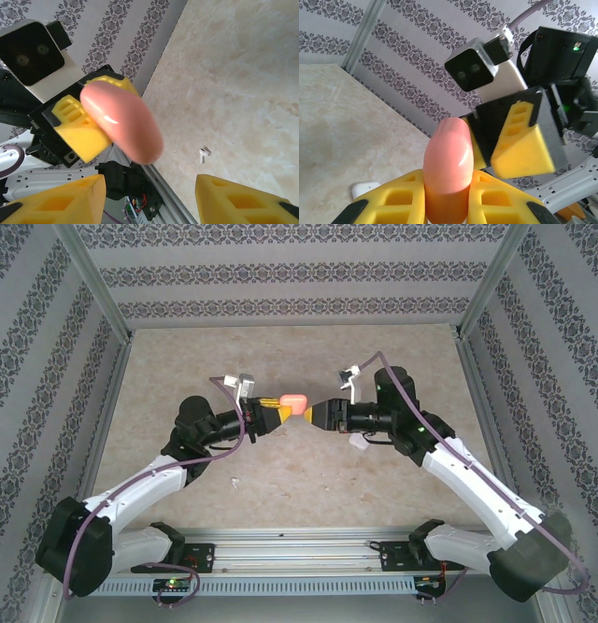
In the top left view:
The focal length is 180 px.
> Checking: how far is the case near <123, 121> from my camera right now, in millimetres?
93
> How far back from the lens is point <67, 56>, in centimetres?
17.7
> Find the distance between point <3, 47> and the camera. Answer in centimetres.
13.4
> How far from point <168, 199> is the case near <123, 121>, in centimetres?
41.9
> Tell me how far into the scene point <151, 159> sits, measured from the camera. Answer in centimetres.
10.4
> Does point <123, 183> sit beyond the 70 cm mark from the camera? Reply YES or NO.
NO
